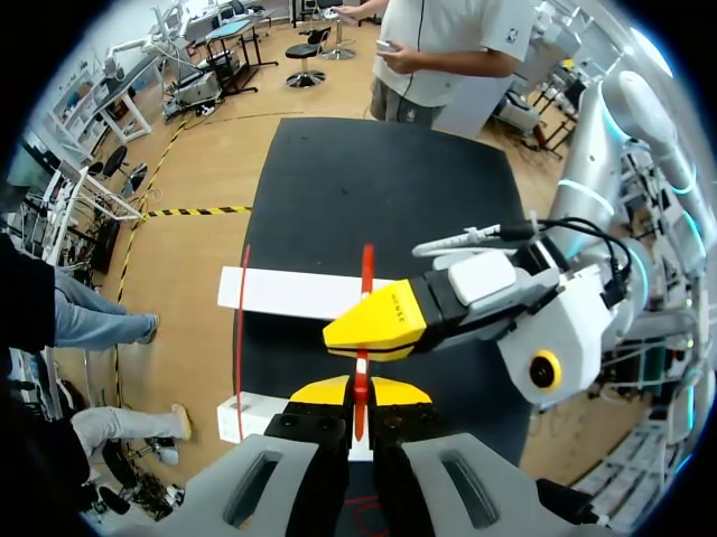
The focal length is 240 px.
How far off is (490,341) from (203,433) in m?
1.563

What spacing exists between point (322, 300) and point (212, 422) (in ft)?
4.371

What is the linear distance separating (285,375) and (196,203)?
1465 millimetres

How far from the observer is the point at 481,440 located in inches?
15.60

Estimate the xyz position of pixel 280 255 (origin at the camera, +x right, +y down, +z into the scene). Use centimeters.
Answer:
(-16.3, -4.1, 44.4)

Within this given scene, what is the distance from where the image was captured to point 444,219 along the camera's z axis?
49.9 cm

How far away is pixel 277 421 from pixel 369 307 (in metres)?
0.064

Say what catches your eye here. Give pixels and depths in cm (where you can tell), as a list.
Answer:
- long white box (294, 293): 32.4 cm
- thin red tape (366, 267)

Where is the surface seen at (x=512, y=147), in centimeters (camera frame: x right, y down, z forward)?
(142.3, -124.3, 169.6)

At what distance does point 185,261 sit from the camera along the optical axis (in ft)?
3.822

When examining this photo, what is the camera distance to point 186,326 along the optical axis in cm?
108.5

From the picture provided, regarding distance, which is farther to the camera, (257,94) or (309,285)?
(257,94)

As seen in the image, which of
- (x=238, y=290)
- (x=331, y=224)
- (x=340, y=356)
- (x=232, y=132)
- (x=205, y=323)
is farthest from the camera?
(x=232, y=132)

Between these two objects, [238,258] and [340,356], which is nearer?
[340,356]

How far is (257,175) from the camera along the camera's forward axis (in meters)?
1.329

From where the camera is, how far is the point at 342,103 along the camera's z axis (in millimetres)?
1547

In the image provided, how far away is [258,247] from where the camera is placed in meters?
0.443

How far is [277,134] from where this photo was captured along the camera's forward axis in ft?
1.677
